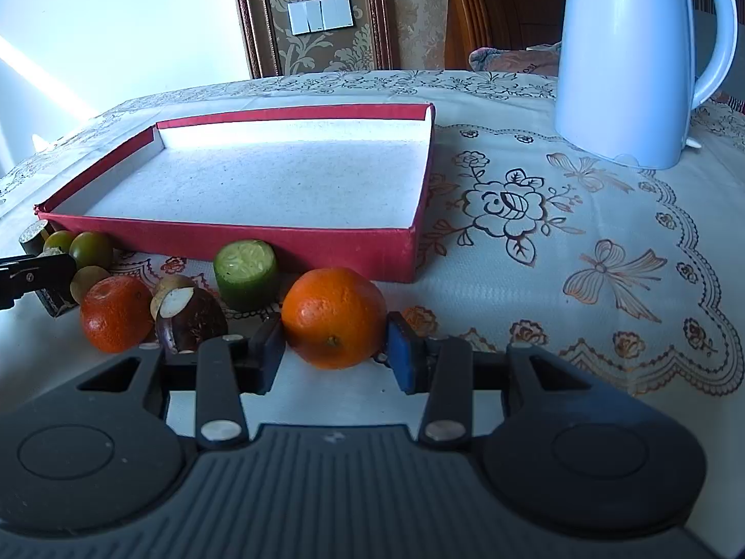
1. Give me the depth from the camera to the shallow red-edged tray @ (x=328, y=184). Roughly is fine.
About 29 centimeters from the camera.
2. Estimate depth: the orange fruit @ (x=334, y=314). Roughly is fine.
Its depth is about 12 centimeters.
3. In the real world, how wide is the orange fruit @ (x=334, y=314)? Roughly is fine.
Around 4 centimeters, I'd say.
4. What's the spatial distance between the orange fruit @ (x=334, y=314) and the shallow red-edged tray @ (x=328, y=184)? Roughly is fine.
17 centimeters
